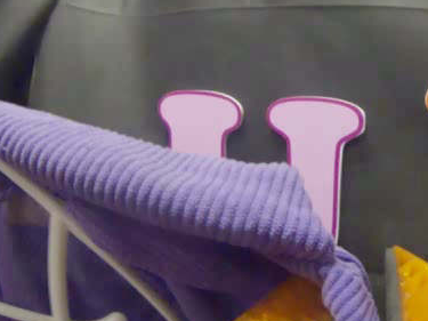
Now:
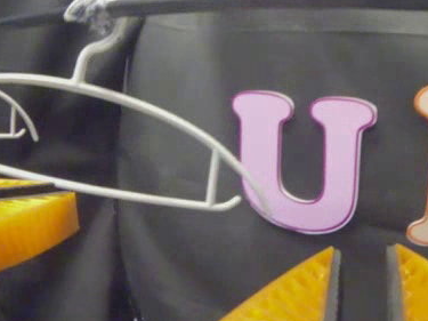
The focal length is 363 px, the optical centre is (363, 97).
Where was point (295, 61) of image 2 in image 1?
[247, 49]
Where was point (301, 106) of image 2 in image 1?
[255, 111]
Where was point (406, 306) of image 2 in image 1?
on the gripper
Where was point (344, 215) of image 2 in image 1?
hidden
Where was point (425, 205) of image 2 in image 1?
out of view
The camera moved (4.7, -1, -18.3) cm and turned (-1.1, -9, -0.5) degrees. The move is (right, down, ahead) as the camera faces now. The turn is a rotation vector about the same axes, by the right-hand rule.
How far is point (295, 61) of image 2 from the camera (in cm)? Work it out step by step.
Same point in image 1: (247, 49)
Lens distortion: too large to triangulate
Depth by eye ≈ 64.1 cm
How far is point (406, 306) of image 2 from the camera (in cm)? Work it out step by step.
Same point in image 1: it moves with the camera, so can't triangulate
Depth by eye ≈ 9.5 cm
